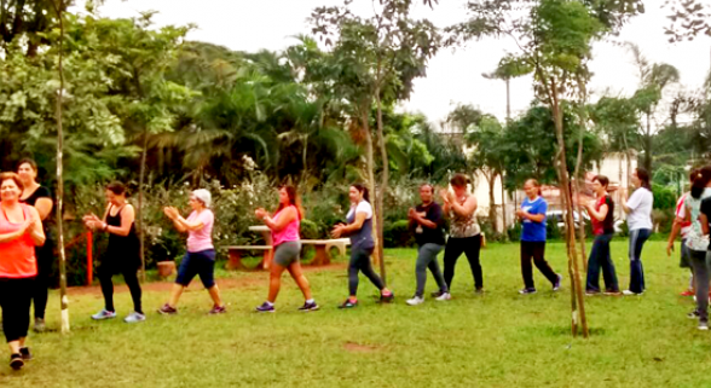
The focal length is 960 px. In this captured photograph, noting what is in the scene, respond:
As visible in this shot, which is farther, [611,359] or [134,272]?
[134,272]

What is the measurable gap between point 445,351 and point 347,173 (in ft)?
63.2

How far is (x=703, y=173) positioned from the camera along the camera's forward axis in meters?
9.52

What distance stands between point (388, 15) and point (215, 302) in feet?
15.0

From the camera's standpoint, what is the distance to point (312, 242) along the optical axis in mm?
18437

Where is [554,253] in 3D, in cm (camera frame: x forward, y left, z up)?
(2120, -442, -132)

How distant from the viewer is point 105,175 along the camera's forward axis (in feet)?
59.1

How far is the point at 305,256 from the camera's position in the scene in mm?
20260

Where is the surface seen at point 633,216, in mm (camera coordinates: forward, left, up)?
(11947, -3488, -289)

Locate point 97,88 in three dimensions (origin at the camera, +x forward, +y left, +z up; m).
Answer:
(14.36, 3.81, 1.55)

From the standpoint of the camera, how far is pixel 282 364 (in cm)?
800

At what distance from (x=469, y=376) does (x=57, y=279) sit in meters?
10.0

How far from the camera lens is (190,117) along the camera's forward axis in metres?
26.7

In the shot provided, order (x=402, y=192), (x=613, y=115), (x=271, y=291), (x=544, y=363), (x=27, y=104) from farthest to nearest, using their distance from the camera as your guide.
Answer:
(x=613, y=115) → (x=402, y=192) → (x=27, y=104) → (x=271, y=291) → (x=544, y=363)

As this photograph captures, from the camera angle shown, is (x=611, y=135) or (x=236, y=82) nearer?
(x=236, y=82)

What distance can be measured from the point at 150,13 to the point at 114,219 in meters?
5.78

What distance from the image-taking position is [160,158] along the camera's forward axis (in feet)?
87.3

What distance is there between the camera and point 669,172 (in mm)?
39075

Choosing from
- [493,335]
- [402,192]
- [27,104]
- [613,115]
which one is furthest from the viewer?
[613,115]

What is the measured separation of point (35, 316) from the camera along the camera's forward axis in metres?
10.0

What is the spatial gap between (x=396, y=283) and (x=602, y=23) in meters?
6.91

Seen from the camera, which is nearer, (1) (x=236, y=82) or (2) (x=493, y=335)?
(2) (x=493, y=335)

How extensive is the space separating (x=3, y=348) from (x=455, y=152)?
2718 cm
